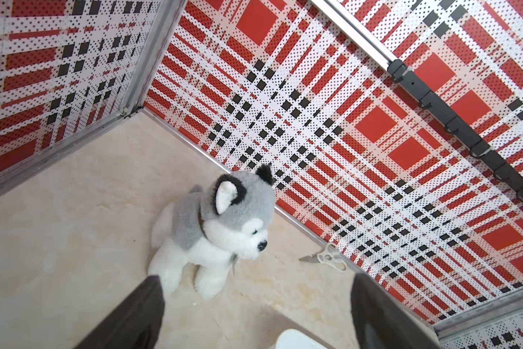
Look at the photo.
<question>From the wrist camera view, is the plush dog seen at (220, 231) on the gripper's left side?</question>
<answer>yes</answer>
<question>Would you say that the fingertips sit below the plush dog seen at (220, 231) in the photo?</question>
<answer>yes</answer>
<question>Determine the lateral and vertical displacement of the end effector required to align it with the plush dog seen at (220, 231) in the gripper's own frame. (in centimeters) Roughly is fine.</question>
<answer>left 5 cm, down 15 cm</answer>
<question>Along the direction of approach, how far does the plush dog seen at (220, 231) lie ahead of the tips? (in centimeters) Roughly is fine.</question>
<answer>19 cm</answer>
